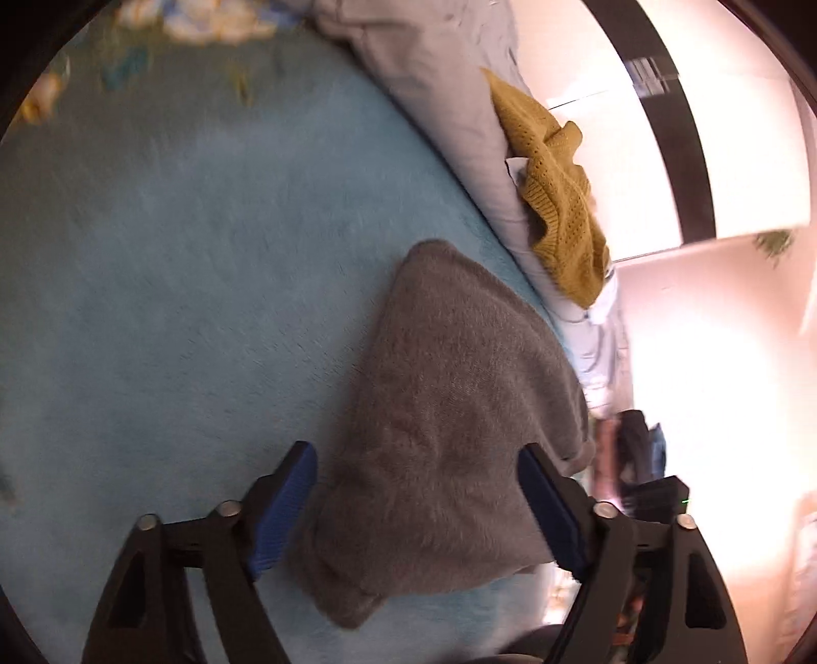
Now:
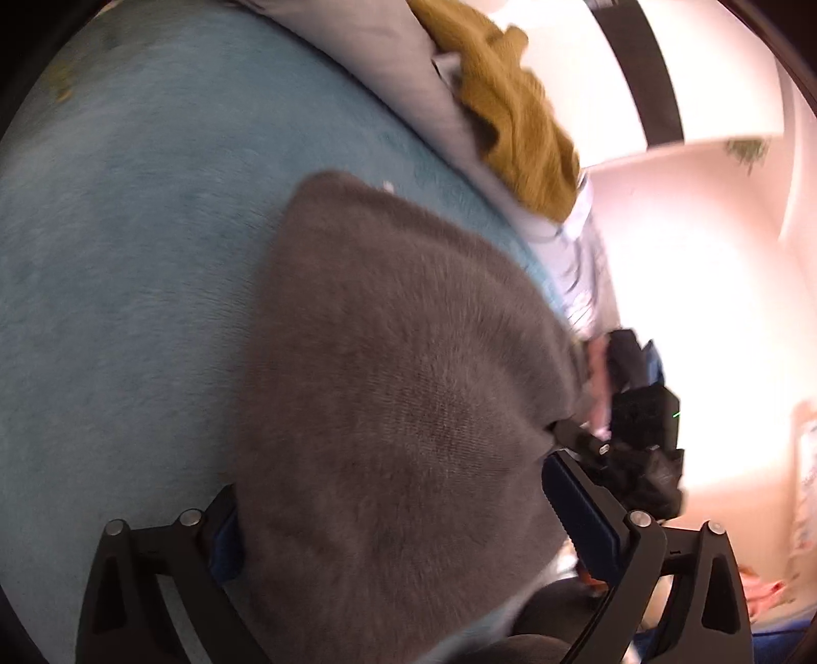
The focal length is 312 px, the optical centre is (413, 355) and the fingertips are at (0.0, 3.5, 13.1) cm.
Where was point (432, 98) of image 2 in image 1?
[501, 192]
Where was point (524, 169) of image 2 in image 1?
[563, 259]
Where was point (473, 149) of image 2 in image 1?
[525, 239]
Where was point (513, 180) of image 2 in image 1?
[554, 267]
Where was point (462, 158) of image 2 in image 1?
[517, 245]
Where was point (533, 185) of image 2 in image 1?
[569, 273]
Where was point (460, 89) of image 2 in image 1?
[523, 186]
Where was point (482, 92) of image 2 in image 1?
[538, 191]
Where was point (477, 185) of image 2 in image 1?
[524, 268]
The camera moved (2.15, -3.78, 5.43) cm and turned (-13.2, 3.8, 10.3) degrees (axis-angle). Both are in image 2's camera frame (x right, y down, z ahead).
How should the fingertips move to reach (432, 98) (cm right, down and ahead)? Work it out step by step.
Same point in image 1: (501, 192)
Lens distortion: too large to triangulate
Estimated depth ≈ 17.4 cm
Right of the camera ≈ 1.4 cm
Down from the camera ≈ -19.1 cm
From the fingertips = (right, down, depth) − fingertips = (1.4, -19.1, 17.4) − (0.0, 3.5, 13.1) = (1.4, -22.6, 4.3) cm
Between the fingers? no
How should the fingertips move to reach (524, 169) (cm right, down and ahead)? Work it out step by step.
Same point in image 1: (563, 259)
Lens distortion: too large to triangulate
Estimated depth ≈ 22.8 cm
Right of the camera ≈ 9.8 cm
Down from the camera ≈ -16.4 cm
From the fingertips = (right, down, depth) − fingertips = (9.8, -16.4, 22.8) − (0.0, 3.5, 13.1) = (9.8, -19.9, 9.7) cm
Between the fingers? no
